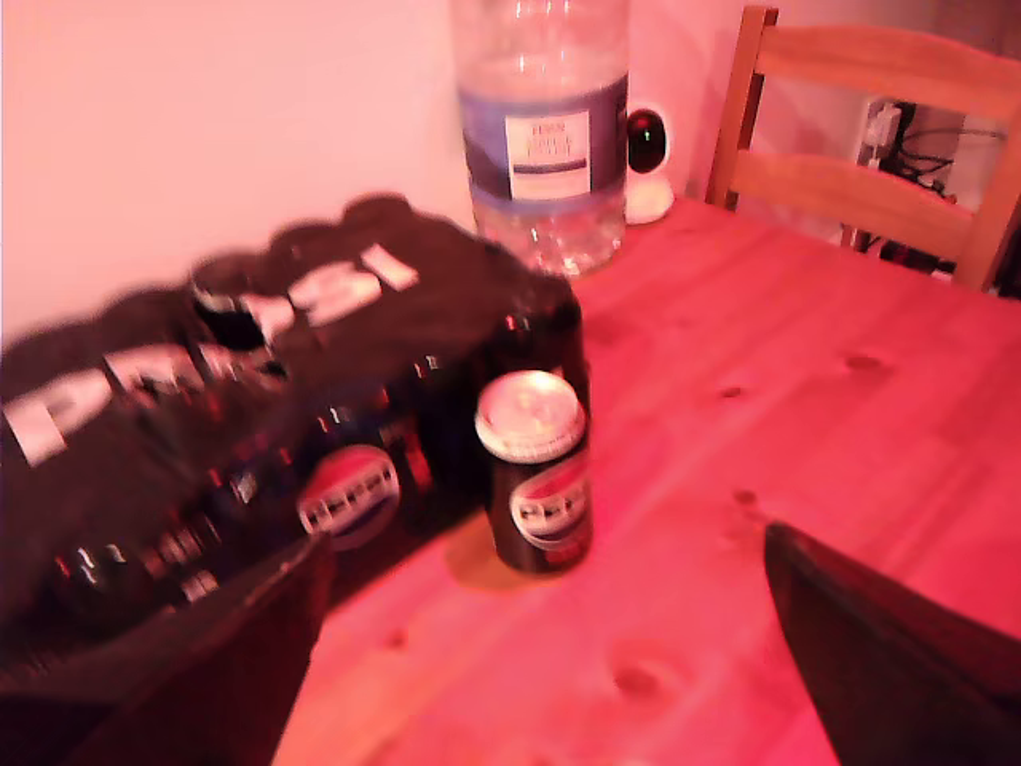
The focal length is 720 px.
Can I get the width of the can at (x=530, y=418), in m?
0.051 metres
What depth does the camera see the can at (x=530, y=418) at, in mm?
385 millimetres
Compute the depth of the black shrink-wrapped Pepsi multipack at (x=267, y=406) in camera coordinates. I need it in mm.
402 millimetres
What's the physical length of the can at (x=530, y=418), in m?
0.121 metres
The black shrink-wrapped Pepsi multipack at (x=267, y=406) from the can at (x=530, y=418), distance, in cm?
14.7 centimetres
